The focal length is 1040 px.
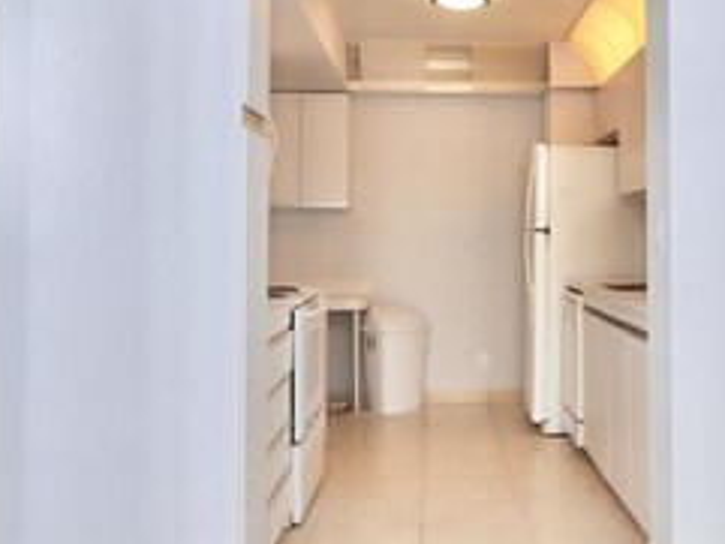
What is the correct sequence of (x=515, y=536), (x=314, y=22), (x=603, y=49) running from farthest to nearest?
(x=603, y=49) → (x=314, y=22) → (x=515, y=536)

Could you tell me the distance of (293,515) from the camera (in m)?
4.02

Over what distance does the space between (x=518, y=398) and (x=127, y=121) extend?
13.8 feet

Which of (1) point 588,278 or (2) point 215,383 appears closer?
(2) point 215,383

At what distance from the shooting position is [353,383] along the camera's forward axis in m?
6.62

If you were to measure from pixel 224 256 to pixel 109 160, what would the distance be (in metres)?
0.41

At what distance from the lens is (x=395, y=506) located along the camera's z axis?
4288mm

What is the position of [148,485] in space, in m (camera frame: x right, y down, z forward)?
(-0.57, 0.57, 3.10)

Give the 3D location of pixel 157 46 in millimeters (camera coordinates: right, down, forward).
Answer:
(-567, -643, 3014)

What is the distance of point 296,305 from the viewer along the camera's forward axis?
161 inches

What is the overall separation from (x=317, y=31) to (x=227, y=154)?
1.95 m

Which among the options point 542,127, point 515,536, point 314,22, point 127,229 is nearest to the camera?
point 127,229

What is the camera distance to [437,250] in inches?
266

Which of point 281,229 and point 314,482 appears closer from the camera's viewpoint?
point 314,482

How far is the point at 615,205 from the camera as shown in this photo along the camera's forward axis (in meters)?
5.58

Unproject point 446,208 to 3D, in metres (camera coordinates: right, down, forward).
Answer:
(0.55, -0.41, 6.75)

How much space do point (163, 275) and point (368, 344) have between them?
3.45m

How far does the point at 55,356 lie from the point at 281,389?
0.98 meters

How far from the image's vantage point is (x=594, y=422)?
15.4 feet

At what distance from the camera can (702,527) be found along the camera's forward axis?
301cm

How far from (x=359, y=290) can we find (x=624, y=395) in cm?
273

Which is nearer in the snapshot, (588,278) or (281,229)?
(588,278)

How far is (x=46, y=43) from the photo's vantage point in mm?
3034
